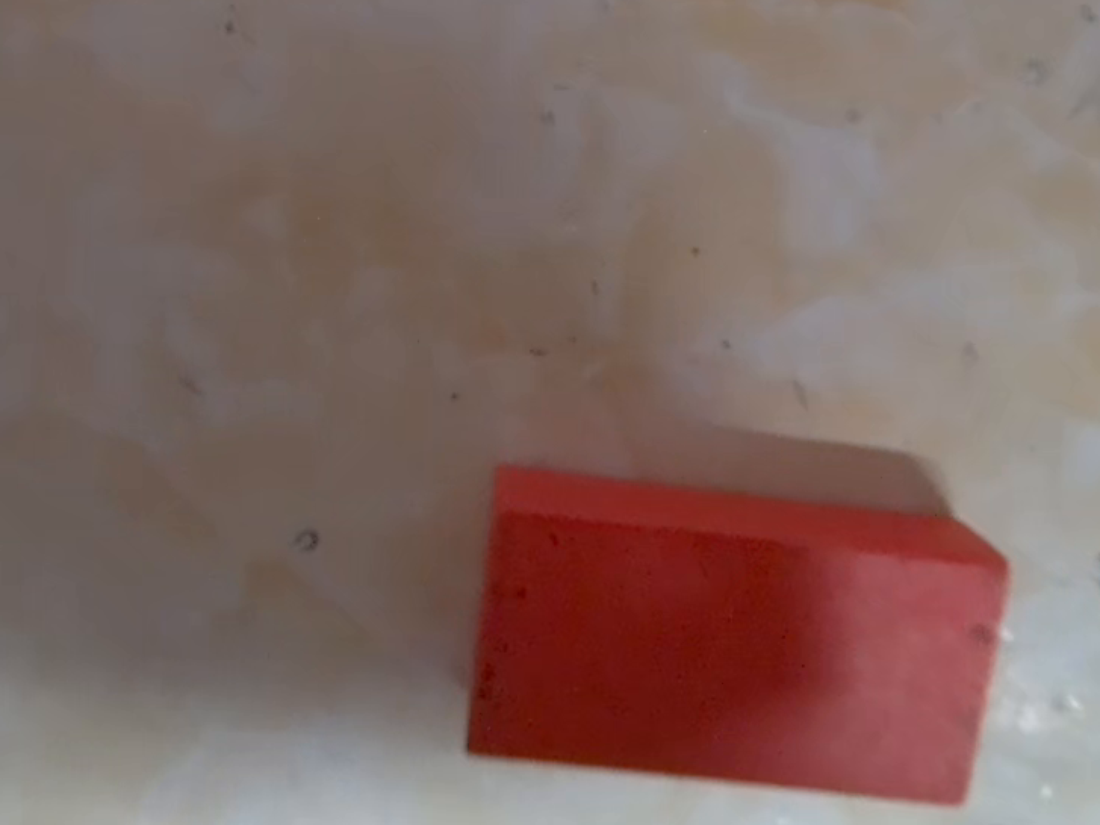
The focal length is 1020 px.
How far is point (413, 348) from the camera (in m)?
0.126
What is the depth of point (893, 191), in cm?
12.5
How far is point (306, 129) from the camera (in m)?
0.122
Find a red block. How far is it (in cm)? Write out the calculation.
Pixel: (716, 638)
Edge pixels: (483, 609), (991, 668)
Size in pixels = sqrt((991 - 483)**2 + (668 - 609)**2) = 511 px
Real size ~ 5.9 cm
Depth = focal length * real size / size in pixels = 1020 * 5.9 / 511 = 11.8 cm
